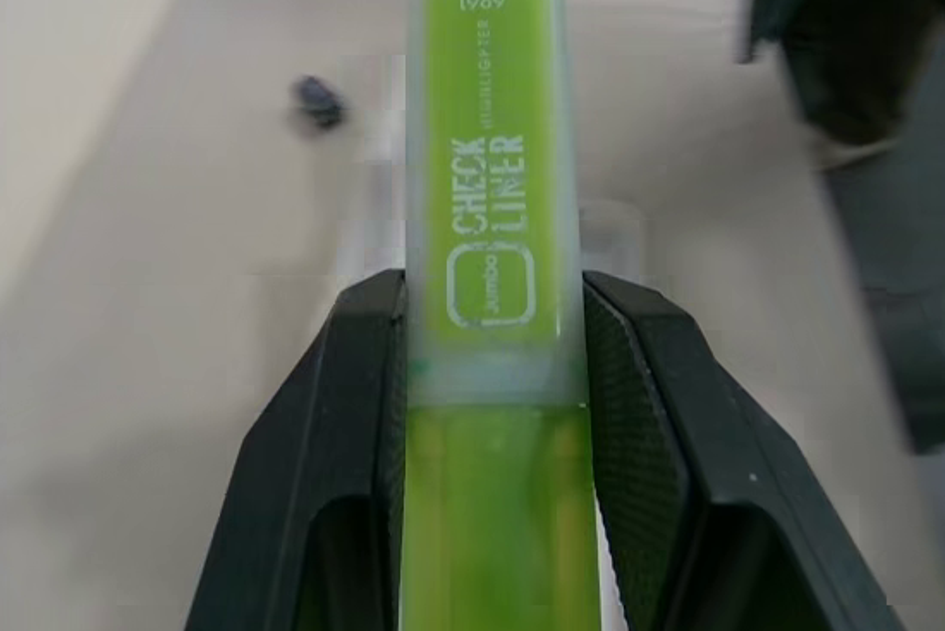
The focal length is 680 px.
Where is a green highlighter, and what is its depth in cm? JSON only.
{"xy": [487, 229], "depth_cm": 9.0}
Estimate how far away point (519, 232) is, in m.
0.09
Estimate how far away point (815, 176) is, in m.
0.33
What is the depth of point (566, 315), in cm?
8.7
